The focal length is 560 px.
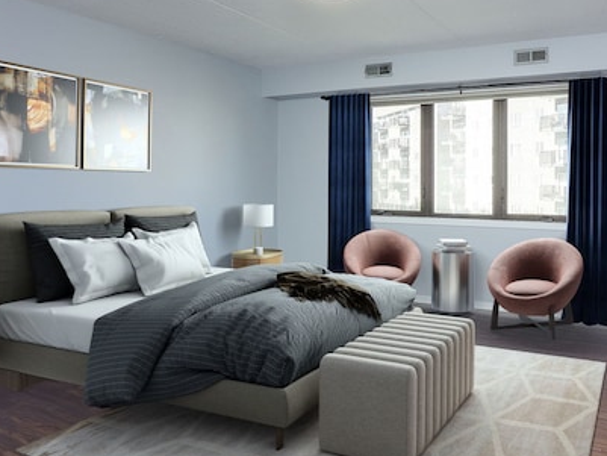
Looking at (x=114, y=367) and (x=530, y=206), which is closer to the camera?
(x=114, y=367)

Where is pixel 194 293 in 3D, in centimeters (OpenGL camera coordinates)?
(-62, -37, -337)

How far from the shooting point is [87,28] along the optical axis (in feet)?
14.9

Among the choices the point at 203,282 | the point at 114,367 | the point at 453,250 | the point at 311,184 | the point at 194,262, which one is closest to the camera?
the point at 114,367

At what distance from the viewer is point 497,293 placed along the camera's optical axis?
470cm

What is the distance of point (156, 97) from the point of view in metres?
5.19

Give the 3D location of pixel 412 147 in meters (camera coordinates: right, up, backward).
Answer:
(1.24, 0.91, -6.21)

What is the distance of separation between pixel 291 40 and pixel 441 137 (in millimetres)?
1993

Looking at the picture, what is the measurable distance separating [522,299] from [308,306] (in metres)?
2.23

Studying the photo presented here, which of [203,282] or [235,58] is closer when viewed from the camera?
[203,282]

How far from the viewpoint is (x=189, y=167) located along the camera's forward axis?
18.4 feet

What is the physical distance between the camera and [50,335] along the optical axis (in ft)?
11.9

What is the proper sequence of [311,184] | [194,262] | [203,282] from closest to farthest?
[203,282] → [194,262] → [311,184]

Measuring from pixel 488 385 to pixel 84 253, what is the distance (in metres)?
2.81

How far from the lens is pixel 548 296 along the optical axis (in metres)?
4.45

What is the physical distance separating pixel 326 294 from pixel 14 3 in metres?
3.00

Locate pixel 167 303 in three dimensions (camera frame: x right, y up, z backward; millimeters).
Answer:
(-752, -418, -3265)

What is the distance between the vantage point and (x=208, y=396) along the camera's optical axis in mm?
2978

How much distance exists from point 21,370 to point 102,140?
6.19 ft

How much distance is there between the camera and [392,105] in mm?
6221

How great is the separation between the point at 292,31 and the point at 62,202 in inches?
91.7

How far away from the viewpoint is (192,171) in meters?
5.65

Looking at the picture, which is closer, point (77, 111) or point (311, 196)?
point (77, 111)
